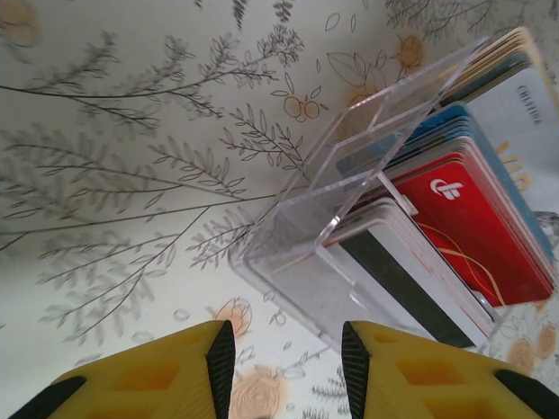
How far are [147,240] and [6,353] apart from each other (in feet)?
0.181

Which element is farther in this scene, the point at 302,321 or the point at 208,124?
the point at 302,321

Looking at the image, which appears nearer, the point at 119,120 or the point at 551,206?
the point at 119,120

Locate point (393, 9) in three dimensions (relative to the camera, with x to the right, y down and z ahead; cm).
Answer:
(6.3, -11.0, 19.0)

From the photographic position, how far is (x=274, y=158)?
0.517ft

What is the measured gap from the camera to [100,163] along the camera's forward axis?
0.124 metres

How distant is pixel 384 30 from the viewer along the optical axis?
0.187 m

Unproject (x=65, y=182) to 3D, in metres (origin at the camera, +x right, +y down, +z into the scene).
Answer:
(-0.073, -0.009, 0.119)

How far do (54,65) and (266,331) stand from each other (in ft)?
0.430

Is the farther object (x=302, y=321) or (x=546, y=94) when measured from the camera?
(x=302, y=321)

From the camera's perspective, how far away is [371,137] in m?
0.141

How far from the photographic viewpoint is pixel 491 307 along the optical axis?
15.5cm

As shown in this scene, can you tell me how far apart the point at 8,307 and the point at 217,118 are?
0.098m

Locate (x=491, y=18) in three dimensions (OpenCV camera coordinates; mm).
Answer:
(144, -130, 234)

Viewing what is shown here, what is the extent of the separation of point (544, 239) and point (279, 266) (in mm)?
112

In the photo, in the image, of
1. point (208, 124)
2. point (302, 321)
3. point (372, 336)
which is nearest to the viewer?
point (372, 336)

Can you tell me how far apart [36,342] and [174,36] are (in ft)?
0.393

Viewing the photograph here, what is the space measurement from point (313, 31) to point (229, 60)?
0.047 m

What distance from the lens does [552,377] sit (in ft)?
0.932

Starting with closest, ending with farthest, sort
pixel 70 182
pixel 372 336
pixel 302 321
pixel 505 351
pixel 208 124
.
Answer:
1. pixel 372 336
2. pixel 70 182
3. pixel 208 124
4. pixel 302 321
5. pixel 505 351

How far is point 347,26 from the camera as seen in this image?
17.5 centimetres

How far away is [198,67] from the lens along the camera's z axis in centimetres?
14.0

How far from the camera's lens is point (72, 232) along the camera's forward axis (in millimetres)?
121
